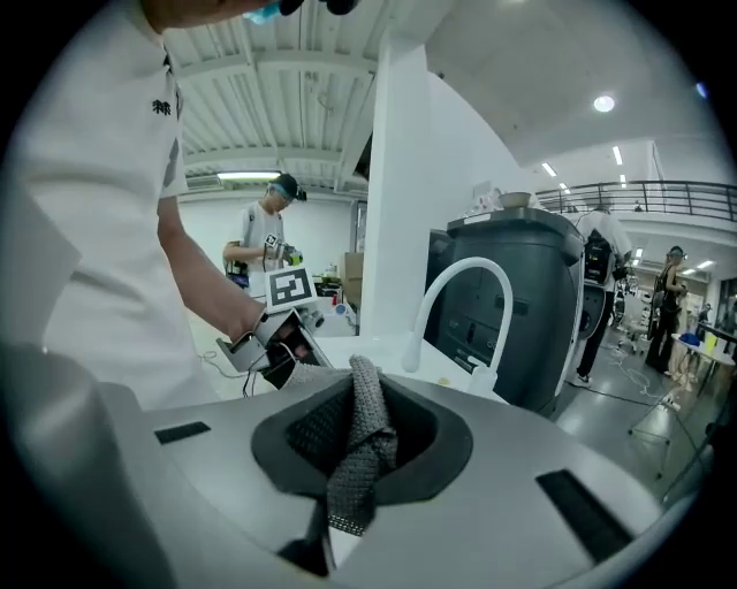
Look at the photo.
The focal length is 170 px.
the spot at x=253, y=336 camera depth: 19 cm
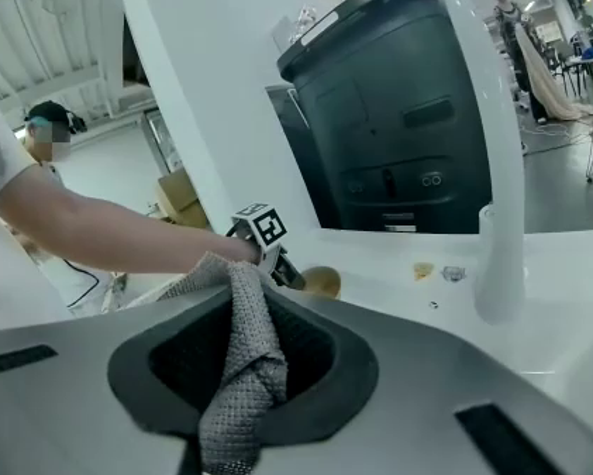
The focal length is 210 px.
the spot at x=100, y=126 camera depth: 199 cm
